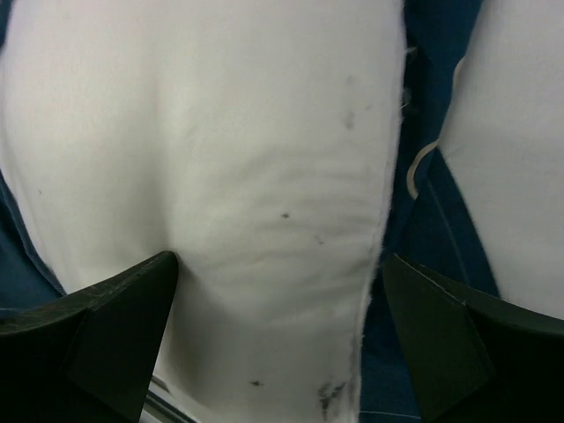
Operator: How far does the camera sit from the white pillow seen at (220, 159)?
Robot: Roughly 13.0 cm
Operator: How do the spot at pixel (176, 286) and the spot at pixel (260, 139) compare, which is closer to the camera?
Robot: The spot at pixel (260, 139)
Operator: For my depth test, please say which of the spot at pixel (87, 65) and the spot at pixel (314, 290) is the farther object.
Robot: The spot at pixel (87, 65)
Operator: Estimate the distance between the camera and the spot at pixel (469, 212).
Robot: Roughly 13.1 cm
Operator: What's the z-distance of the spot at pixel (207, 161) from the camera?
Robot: Roughly 13.3 cm
